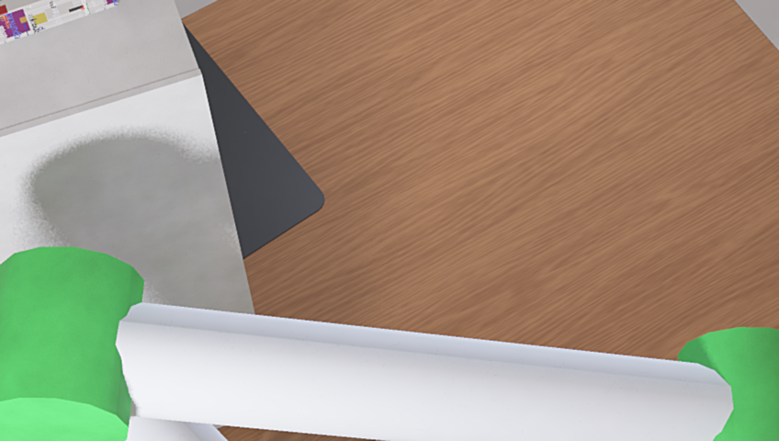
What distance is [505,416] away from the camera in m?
1.29

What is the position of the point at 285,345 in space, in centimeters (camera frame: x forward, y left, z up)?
(125.3, 7.4, -8.9)

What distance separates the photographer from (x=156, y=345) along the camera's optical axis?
4.022ft

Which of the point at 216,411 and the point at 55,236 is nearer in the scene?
the point at 216,411

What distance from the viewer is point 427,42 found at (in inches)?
82.34

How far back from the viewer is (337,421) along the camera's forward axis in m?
1.27

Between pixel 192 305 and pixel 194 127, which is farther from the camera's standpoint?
pixel 192 305

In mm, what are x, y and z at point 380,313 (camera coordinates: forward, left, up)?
(1923, 10, -102)

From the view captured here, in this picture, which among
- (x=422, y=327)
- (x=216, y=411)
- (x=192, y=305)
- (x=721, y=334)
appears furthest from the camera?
(x=422, y=327)

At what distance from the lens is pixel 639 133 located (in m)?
2.02

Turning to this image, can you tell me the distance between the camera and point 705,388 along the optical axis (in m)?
1.33

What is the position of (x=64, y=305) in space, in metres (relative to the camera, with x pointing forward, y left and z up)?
(1.208, 0.223, -0.058)

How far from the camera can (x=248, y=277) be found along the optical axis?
1.95 metres

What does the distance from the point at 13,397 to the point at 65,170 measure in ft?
0.76

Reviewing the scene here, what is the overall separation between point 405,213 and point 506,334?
18.7 centimetres

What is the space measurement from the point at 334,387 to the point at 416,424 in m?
0.07

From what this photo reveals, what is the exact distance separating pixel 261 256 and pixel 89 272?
0.74 meters

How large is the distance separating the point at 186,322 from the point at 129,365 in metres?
0.05

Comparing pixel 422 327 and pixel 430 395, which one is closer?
pixel 430 395

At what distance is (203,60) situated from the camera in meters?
2.09

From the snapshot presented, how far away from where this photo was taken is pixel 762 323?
1.90 meters

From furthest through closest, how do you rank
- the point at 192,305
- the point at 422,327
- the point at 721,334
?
the point at 422,327 > the point at 192,305 > the point at 721,334

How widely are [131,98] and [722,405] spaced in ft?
1.64
